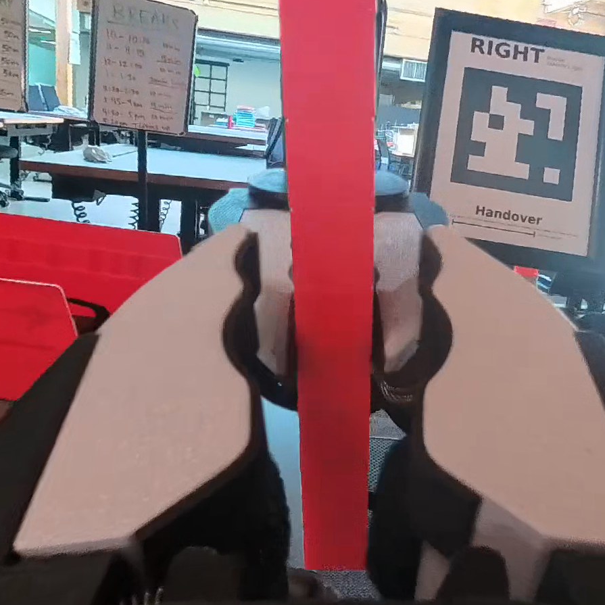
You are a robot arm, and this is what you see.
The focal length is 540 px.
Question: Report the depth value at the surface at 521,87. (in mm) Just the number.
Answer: 641

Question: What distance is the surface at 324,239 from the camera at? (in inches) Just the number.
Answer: 4.8

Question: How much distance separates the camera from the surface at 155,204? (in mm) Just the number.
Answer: 1816

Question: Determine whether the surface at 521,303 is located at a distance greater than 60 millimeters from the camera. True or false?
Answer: True

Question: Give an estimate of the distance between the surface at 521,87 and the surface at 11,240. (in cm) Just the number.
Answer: 62.1

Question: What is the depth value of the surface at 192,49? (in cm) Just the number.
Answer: 144.8

